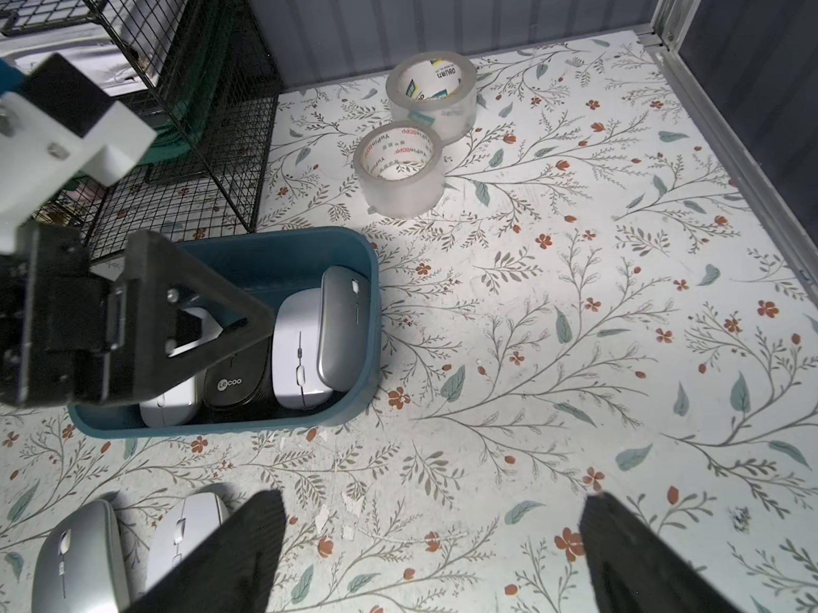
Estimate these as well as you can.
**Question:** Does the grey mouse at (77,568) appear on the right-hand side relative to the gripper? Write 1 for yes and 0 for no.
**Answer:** 0

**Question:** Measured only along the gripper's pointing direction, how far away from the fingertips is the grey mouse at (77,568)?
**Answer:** 3.4 in.

